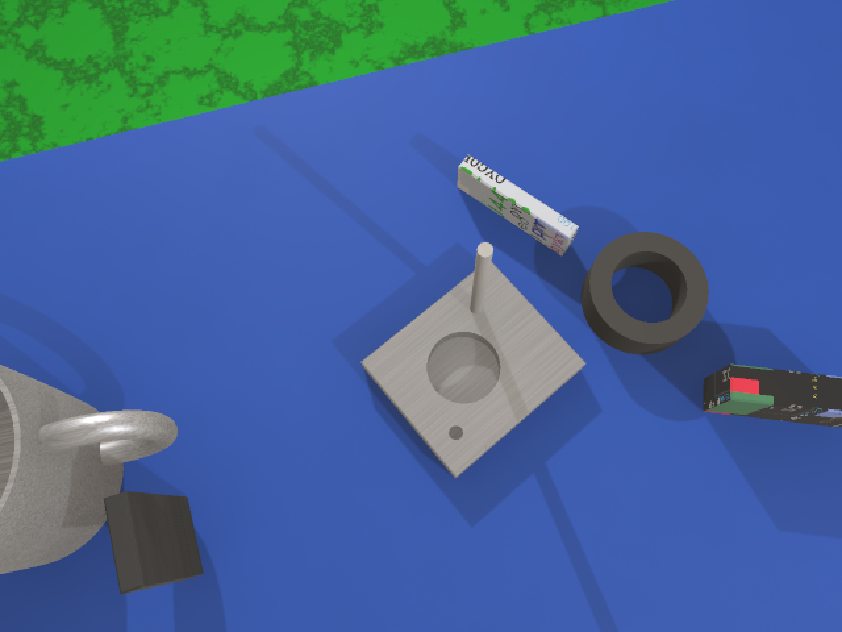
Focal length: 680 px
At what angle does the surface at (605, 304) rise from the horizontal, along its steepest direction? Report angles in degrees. 0 degrees.
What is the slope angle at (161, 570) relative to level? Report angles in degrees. 90 degrees.
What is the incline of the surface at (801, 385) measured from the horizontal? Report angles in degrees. 0 degrees.
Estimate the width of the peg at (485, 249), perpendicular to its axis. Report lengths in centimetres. 0.5 cm.
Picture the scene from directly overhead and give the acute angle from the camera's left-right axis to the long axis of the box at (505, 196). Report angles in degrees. 37 degrees.
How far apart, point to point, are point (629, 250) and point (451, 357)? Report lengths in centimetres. 8.9 cm.
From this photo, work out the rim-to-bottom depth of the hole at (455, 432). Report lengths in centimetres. 0.4 cm.
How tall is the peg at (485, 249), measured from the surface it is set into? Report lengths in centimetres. 6.5 cm.
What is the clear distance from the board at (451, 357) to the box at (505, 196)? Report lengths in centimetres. 2.5 cm.
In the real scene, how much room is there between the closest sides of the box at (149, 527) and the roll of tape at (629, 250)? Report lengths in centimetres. 18.6 cm.
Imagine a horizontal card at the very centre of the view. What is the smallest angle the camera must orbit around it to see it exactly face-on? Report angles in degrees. 17 degrees.
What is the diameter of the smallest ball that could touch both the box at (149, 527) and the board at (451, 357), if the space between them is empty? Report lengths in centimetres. 8.9 cm.
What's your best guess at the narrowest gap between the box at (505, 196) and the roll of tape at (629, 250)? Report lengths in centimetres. 1.4 cm.
